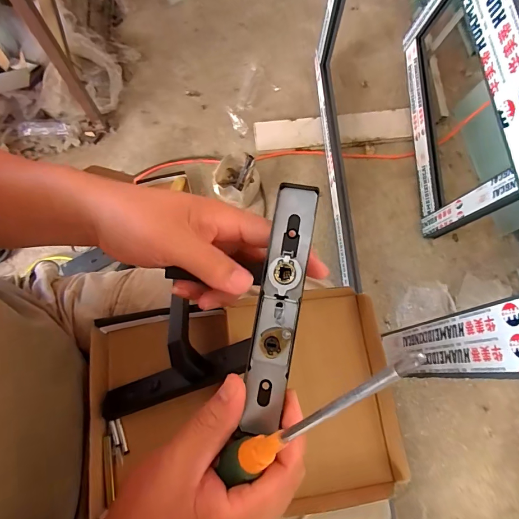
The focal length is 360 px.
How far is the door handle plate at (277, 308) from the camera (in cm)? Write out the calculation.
Opposite edges: (299, 184), (257, 434)
Physical size ≈ 18.1 cm
Apparent size = √((299 − 257)² + (434 − 184)²) = 254 px
Depth = focal length × physical size ÷ apparent size = 360 × 18.1 ÷ 254 = 25.7 cm
